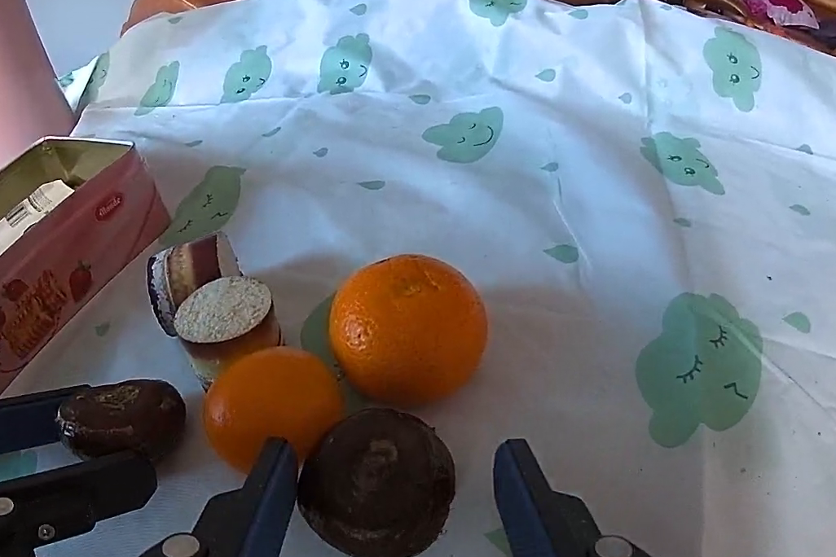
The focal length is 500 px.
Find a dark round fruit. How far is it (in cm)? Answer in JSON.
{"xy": [378, 483], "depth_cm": 11.1}
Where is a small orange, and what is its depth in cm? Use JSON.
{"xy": [272, 405], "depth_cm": 12.5}
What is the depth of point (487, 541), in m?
0.120
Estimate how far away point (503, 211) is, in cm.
21.4
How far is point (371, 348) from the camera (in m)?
0.137
